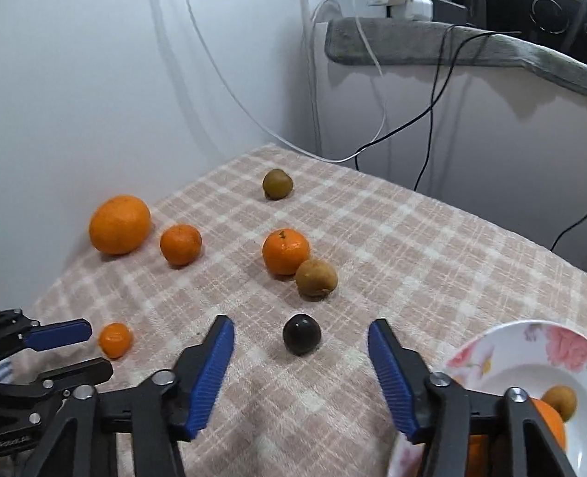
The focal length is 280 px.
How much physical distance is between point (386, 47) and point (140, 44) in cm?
33.1

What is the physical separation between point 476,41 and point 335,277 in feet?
1.138

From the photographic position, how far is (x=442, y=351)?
155 mm

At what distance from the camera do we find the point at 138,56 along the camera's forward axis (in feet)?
0.817

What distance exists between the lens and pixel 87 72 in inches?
8.37

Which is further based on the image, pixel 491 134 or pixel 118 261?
pixel 491 134

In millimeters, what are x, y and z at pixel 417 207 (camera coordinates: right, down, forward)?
(125, -32, 267)

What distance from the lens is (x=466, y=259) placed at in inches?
8.26

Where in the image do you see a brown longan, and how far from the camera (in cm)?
(316, 277), 19.4 cm

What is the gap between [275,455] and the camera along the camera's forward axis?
0.121m

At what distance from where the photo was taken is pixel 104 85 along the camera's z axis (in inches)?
9.30

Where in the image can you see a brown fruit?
[562, 399]

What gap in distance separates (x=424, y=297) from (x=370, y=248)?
63mm

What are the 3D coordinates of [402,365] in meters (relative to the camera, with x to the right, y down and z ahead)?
(0.036, 0.041, 0.081)

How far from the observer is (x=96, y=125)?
0.825 feet

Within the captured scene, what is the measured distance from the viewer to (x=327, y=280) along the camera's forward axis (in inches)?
7.66

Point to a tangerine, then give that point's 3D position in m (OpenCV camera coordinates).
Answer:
[286,251], at (-0.005, 0.009, 0.212)

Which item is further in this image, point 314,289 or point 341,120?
point 341,120

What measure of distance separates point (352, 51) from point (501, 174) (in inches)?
11.46

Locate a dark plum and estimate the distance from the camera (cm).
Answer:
(302,334), 16.4 cm

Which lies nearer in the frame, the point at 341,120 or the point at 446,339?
the point at 446,339
